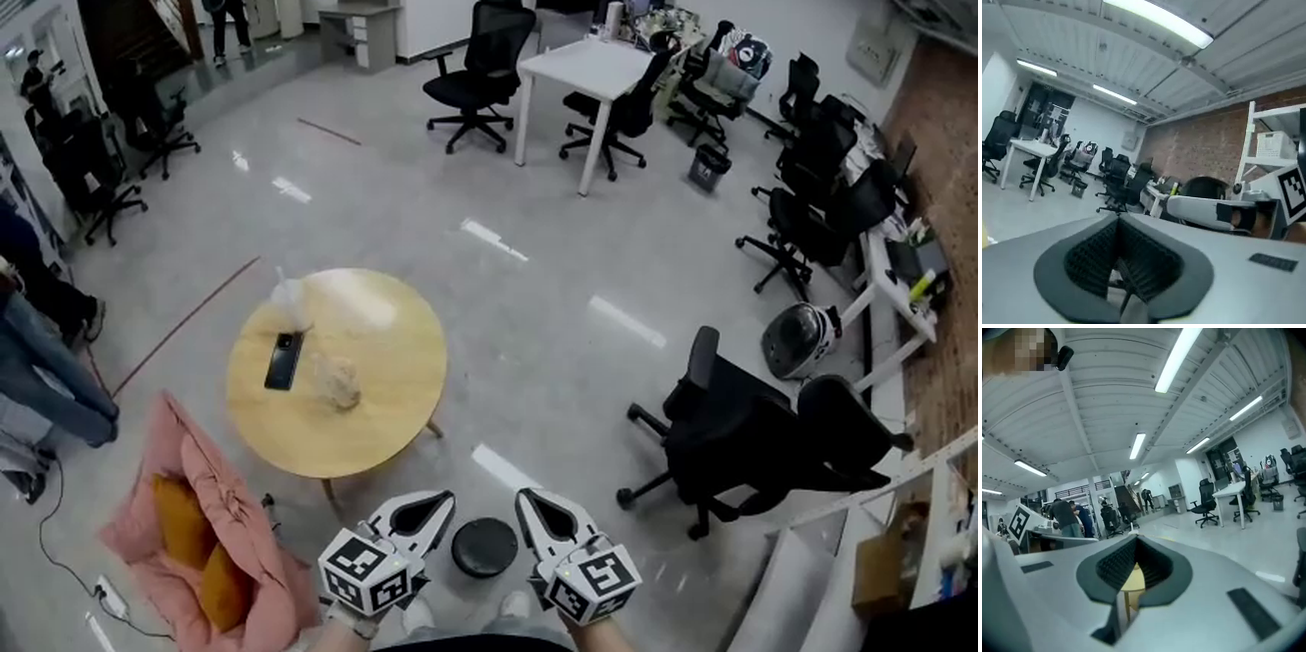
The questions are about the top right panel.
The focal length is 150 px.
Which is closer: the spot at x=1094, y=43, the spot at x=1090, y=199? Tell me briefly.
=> The spot at x=1094, y=43 is nearer the lens.
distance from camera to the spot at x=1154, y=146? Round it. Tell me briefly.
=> 4.6 metres from the camera.
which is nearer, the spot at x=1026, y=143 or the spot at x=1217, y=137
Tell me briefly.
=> Going with the spot at x=1026, y=143.
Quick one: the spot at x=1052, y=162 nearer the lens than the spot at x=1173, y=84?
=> Yes.
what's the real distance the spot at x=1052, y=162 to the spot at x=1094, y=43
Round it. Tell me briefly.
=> I get 2.3 metres.
